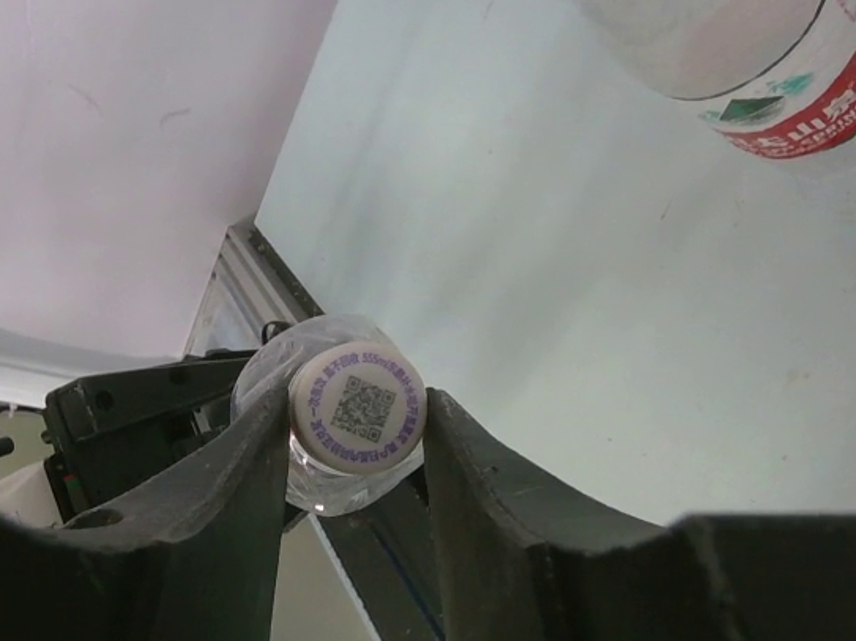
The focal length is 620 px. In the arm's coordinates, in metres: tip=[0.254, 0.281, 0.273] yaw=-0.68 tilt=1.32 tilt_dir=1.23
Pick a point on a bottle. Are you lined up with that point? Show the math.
Bottle: at (357, 394)
Spot straight below the gripper: (776, 443)
Error right in the image: about 0.013 m, ignoring height (the point only appears left of the landing spot because of the viewpoint)
Error up in the image: about -0.002 m
Image right, in the arm's axes = (cos(yaw), sin(yaw)) = (cos(-0.68), sin(-0.68)) = (0.778, -0.629)
Image up, in the arm's axes = (-sin(yaw), cos(yaw)) = (0.629, 0.778)
Move = error right * image right + error up * image up = 0.013 * (0.778, -0.629) + (-0.002) * (0.629, 0.778) = (0.009, -0.010) m
Goal = tip + move = (0.254, 0.281) + (0.009, -0.010) = (0.263, 0.271) m
Distance to move = sqrt(0.009^2 + (-0.010)^2) = 0.013 m
Lined up (within 0.02 m)? 0.013 < 0.02, so yes
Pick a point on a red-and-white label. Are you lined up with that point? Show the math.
Red-and-white label: at (793, 112)
Spot straight below the gripper: (776, 443)
Error right in the image: about 0.058 m
Error up in the image: about 0.114 m
Image right, in the arm's axes = (cos(yaw), sin(yaw)) = (cos(-0.68), sin(-0.68)) = (0.778, -0.629)
Image up, in the arm's axes = (-sin(yaw), cos(yaw)) = (0.629, 0.778)
Move = error right * image right + error up * image up = 0.058 * (0.778, -0.629) + 0.114 * (0.629, 0.778) = (0.117, 0.052) m
Goal = tip + move = (0.254, 0.281) + (0.117, 0.052) = (0.371, 0.333) m
Distance to move = sqrt(0.117^2 + 0.052^2) = 0.128 m
Lined up (within 0.02 m)? 0.128 >= 0.02, so no
